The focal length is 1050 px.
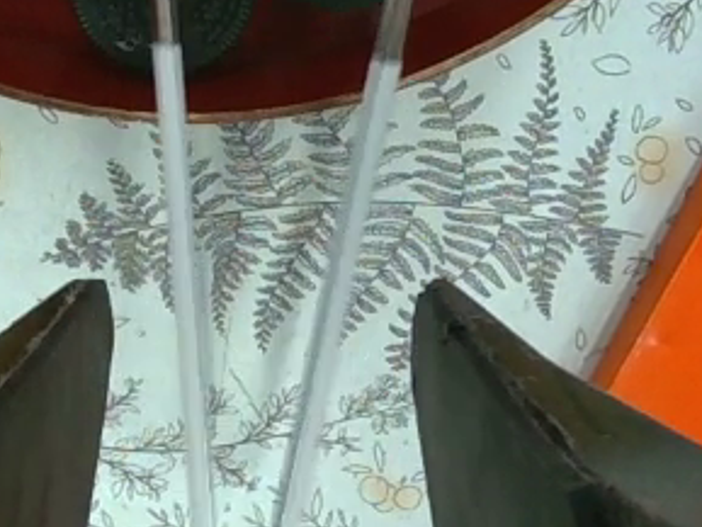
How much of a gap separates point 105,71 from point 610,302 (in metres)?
0.156

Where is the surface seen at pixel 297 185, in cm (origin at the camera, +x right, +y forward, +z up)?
(-1.5, 28.4, 2.1)

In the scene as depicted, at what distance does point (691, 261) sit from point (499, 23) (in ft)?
0.317

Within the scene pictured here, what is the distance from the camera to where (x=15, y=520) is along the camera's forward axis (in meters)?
0.095

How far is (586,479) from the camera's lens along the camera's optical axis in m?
0.080

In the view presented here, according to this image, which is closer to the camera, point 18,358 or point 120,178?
point 18,358

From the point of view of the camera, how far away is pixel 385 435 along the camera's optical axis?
1.022ft

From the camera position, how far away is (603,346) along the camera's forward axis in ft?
1.024

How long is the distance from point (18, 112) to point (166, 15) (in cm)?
5.6

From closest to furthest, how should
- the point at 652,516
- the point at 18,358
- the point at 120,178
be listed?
the point at 652,516, the point at 18,358, the point at 120,178

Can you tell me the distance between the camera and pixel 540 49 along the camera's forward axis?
0.281 m

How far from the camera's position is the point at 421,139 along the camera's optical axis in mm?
284

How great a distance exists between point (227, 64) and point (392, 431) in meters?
0.118

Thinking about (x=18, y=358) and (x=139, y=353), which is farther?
(x=139, y=353)

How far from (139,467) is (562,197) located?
5.59 inches

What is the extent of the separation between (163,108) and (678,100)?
14.2cm

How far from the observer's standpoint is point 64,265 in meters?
0.282

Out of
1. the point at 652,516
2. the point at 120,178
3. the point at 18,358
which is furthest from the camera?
the point at 120,178

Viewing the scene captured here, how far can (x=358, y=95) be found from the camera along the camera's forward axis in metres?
0.251

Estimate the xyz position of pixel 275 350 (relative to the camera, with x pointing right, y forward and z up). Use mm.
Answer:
(-22, 299, -24)

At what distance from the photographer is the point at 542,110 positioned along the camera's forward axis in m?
0.287

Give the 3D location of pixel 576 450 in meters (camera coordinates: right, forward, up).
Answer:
(0.018, 0.087, -0.015)
